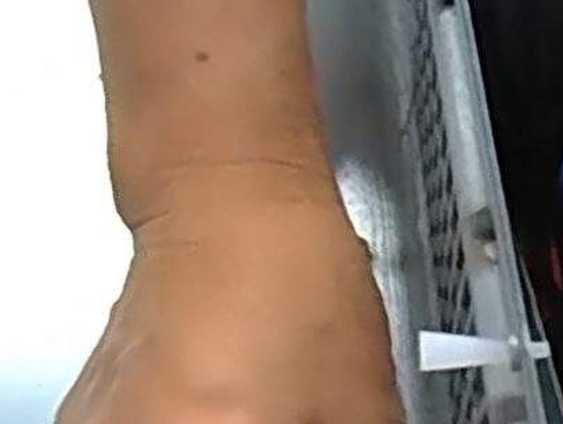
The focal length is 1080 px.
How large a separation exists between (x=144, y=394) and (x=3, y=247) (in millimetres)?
144

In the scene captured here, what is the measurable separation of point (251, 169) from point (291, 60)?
25 mm

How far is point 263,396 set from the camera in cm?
20.0

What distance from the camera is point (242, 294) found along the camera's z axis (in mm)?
211

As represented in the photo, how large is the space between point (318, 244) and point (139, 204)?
0.138 ft

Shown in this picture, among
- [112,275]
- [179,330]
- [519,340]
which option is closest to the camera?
[519,340]

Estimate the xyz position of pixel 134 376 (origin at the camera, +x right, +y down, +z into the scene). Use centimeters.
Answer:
(-2.8, 3.1, 20.9)

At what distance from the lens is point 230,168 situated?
22.2cm

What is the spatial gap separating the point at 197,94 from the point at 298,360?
60mm

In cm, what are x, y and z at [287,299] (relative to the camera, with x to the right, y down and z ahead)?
(0.1, 1.7, 21.3)

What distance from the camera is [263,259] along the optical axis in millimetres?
215

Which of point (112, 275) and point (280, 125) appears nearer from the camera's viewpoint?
point (280, 125)

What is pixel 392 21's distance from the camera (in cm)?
32.4

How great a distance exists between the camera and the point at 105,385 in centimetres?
21.8

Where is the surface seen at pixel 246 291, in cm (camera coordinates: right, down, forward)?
(-0.7, 1.5, 21.1)

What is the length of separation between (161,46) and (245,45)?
0.72 inches

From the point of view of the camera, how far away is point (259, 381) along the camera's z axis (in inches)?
7.94

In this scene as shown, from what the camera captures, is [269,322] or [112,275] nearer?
[269,322]

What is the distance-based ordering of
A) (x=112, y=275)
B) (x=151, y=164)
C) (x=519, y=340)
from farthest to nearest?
1. (x=112, y=275)
2. (x=151, y=164)
3. (x=519, y=340)

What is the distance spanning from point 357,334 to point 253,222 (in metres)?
0.031

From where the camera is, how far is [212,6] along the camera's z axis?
227mm

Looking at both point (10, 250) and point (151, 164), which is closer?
point (151, 164)

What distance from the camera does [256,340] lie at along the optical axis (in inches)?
8.14
